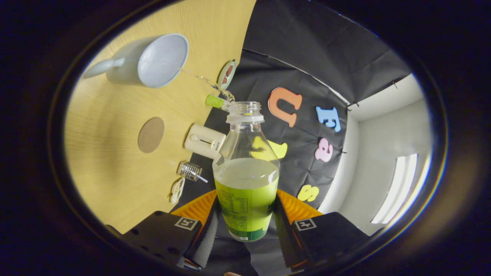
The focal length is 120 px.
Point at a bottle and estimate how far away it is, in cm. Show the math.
Pixel: (246, 163)
Edge pixels: (213, 171), (279, 171)
Apparent size = 279 − 213 = 66 px
Actual size ≈ 5.7 cm
Depth = focal length × actual size / apparent size = 120 × 5.7 / 66 = 10.4 cm
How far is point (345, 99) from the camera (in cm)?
105.0
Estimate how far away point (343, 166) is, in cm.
127.5
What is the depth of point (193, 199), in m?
0.749
